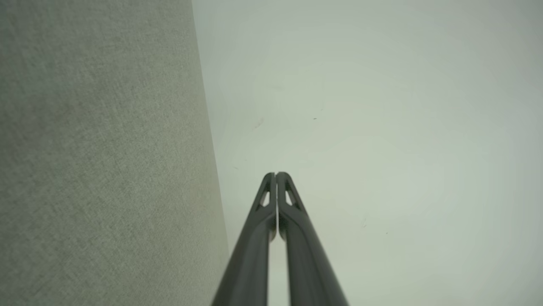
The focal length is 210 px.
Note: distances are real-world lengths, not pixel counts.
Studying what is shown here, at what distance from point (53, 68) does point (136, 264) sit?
0.515 feet

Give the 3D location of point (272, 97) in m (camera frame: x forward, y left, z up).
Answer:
(0.583, 0.001, 0.183)

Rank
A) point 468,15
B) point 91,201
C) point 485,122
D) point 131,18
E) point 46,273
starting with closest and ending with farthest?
point 46,273 → point 91,201 → point 131,18 → point 468,15 → point 485,122

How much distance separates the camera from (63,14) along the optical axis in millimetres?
109

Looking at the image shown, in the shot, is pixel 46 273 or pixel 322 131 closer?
pixel 46 273

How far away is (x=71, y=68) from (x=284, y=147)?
57.5cm

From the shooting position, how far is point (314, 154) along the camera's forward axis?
0.688 m

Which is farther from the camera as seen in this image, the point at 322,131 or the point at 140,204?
the point at 322,131

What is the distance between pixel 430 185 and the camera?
75.7 centimetres

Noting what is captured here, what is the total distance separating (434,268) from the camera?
103.2 cm

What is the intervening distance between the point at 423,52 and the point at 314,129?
0.345 meters

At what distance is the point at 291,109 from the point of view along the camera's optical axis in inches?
23.80

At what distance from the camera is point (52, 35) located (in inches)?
4.09

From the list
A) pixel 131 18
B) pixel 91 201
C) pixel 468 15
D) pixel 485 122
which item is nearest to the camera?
pixel 91 201

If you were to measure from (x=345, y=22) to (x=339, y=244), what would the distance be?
2.768 ft

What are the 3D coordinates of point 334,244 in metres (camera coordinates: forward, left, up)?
(0.927, -0.280, -0.372)

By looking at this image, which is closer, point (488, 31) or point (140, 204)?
point (140, 204)

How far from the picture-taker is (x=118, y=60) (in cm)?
15.2

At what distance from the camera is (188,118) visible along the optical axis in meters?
0.281

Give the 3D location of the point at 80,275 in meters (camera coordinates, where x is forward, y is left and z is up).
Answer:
(0.125, 0.123, -0.073)

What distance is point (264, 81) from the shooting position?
56.0 cm

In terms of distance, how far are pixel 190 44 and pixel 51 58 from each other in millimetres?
221

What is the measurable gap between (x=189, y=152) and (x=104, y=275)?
168 millimetres
